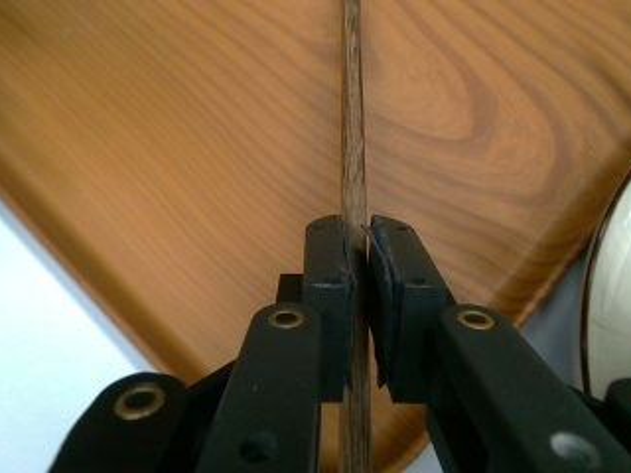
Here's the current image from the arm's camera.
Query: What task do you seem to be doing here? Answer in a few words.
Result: Gripping a thin wooden stick
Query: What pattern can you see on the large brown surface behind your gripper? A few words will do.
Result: Swirling wood grain
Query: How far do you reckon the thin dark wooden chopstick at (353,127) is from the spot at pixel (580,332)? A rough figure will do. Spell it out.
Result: eight centimetres
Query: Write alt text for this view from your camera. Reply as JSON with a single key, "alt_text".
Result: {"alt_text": "Black gripper jaws hold a thin dark wooden stick above a brown wood-grain tray, with the rim of a pale round dish at the right edge."}
